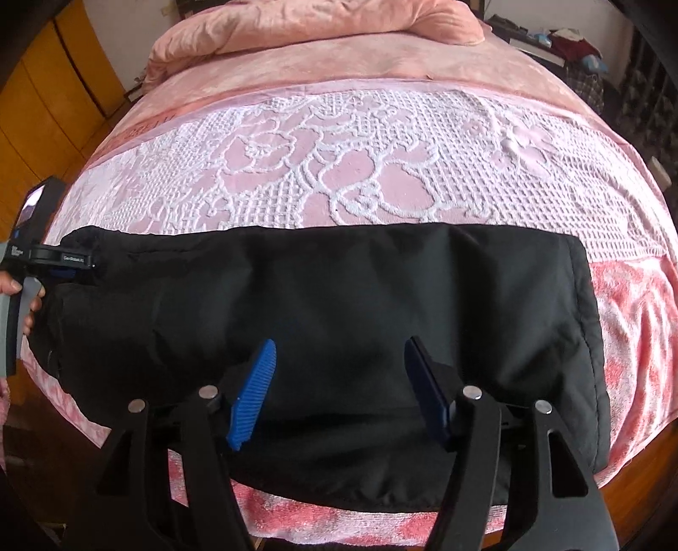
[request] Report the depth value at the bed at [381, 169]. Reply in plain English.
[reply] Roughly 24.2 centimeters from the viewpoint.
